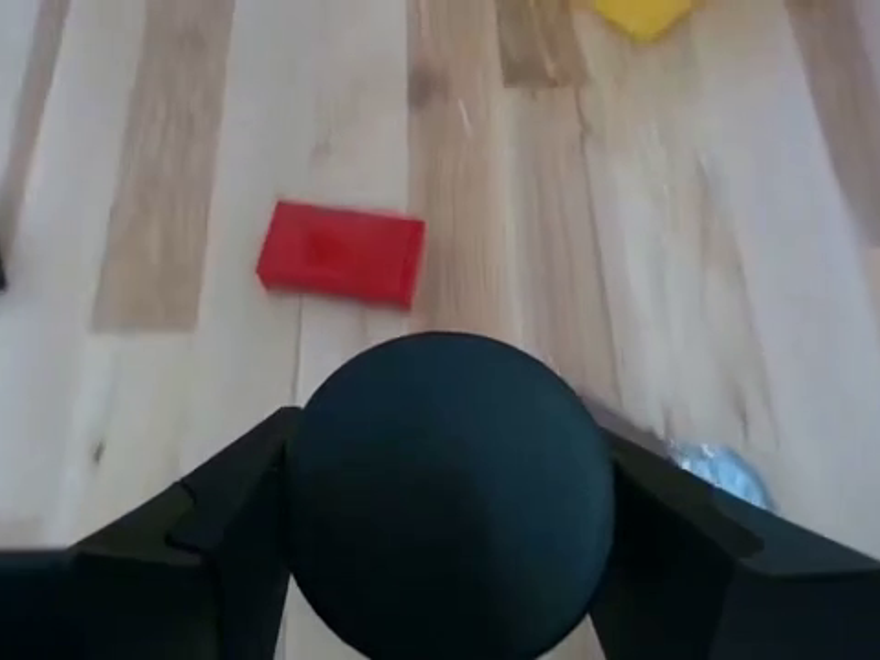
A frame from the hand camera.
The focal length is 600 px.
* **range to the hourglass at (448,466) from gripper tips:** 3.2 cm
